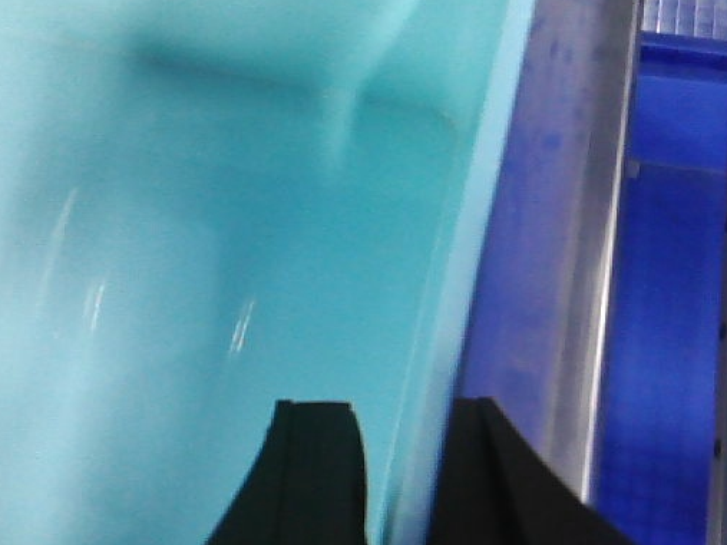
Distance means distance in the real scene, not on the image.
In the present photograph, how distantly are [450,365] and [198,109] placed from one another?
0.479 ft

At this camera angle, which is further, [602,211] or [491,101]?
[602,211]

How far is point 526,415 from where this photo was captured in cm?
20.2

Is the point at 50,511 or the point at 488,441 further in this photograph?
the point at 50,511

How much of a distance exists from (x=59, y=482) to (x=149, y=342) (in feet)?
0.162

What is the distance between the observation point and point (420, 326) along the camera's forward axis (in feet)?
0.691

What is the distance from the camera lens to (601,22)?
22.2 centimetres

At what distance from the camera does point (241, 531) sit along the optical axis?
8.6 centimetres

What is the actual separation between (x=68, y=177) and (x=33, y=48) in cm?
4.7

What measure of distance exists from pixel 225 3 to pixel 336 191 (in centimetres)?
7.5

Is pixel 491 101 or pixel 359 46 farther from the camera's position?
pixel 359 46

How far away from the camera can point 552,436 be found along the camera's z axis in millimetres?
198

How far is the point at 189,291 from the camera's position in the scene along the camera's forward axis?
204 millimetres

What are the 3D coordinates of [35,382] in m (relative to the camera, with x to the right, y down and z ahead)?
(-0.093, 0.031, 0.205)

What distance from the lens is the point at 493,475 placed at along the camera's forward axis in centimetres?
9.9

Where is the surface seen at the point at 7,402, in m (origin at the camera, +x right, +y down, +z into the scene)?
(-0.100, 0.037, 0.205)

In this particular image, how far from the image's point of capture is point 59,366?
204mm

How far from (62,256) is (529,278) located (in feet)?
0.443

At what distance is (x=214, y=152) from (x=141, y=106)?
1.10 inches

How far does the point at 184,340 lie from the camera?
0.667 feet

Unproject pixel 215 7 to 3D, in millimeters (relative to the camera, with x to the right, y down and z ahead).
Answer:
(-48, -86, 230)
